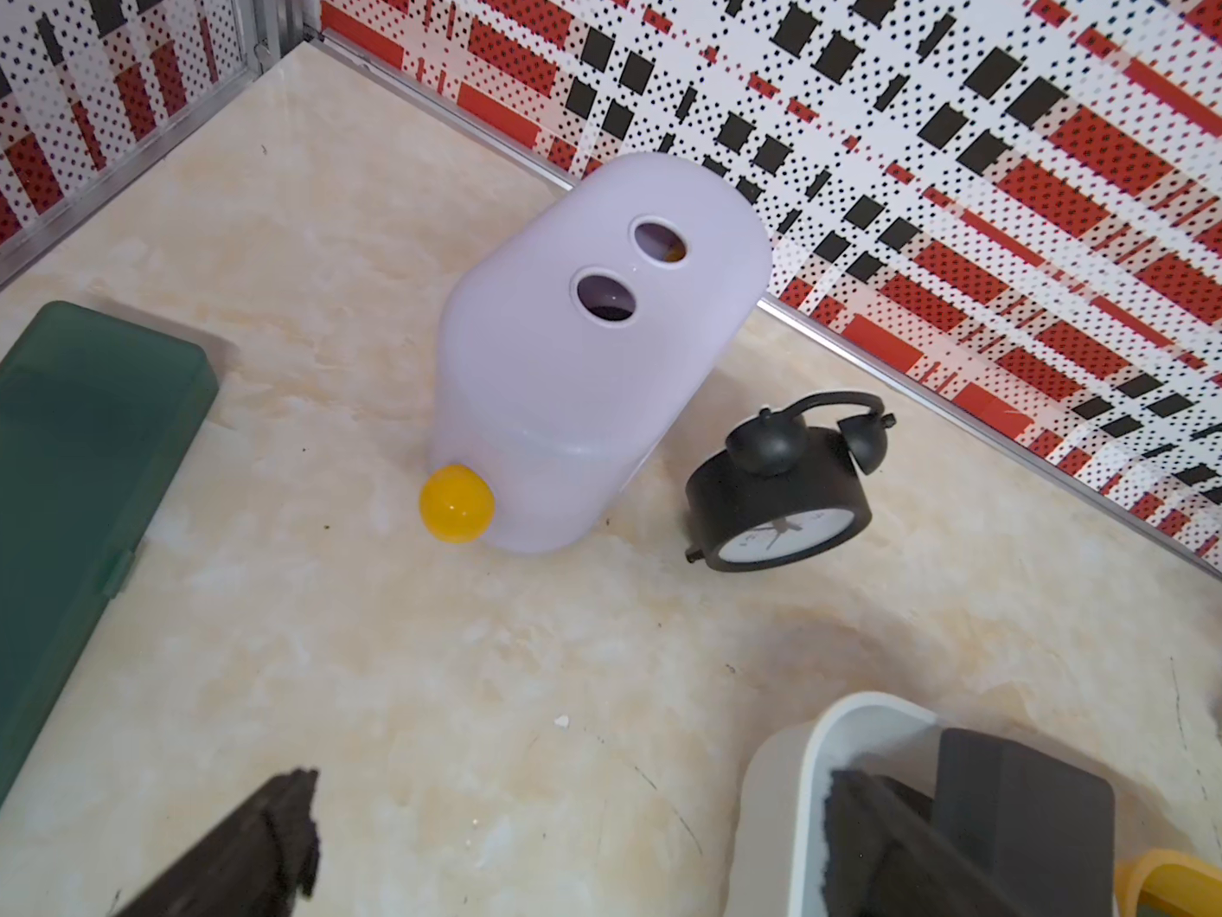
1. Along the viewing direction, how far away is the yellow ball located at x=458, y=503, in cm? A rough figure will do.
Around 23 cm.
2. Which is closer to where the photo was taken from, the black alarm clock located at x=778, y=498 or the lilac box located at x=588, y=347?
The lilac box, I think.
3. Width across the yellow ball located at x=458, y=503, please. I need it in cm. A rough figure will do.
That'd be about 3 cm.
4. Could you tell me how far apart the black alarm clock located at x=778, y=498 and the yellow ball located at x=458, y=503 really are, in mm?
approx 148 mm
